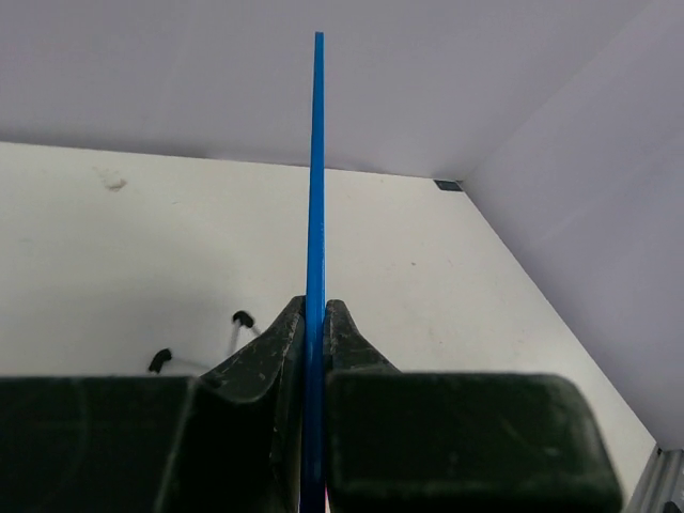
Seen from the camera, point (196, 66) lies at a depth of 47.7 centimetres.
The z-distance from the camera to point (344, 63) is 57.8 centimetres.
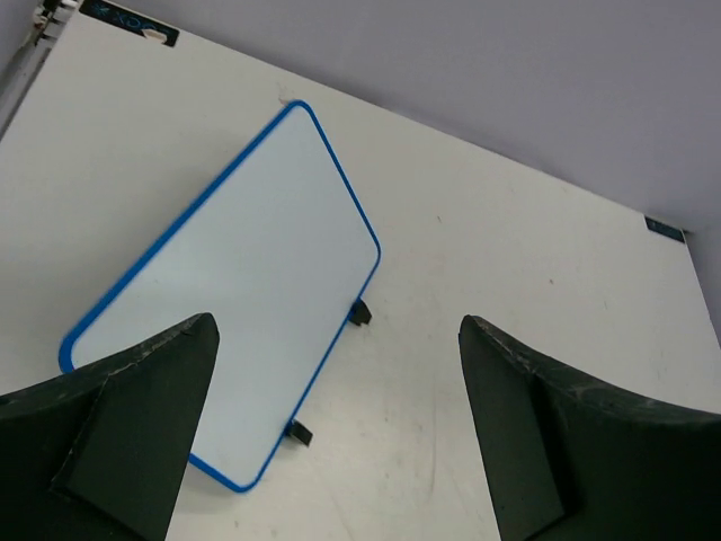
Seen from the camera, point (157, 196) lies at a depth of 47.4 centimetres.
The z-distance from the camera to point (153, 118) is 51.0 centimetres.
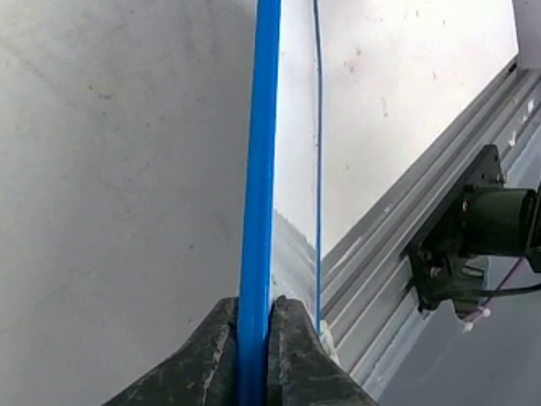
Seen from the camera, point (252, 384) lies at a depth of 11.2 centimetres.
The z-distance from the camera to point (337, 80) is 42.4 centimetres.
